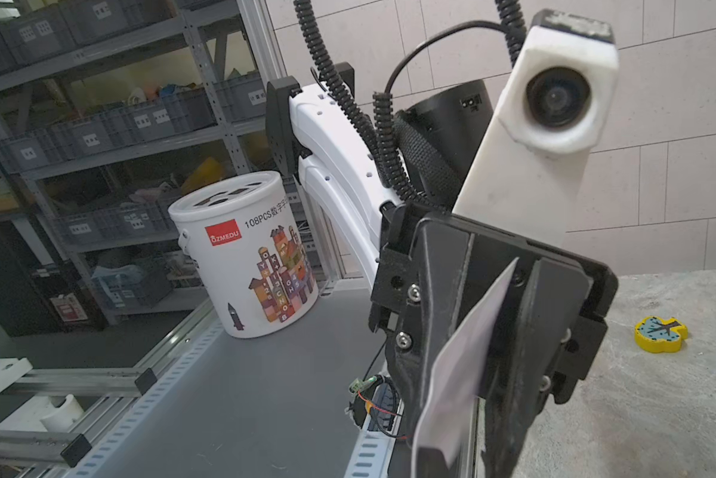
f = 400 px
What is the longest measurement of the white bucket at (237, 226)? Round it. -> 26 centimetres or so.
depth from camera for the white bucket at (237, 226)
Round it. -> About 62 centimetres.
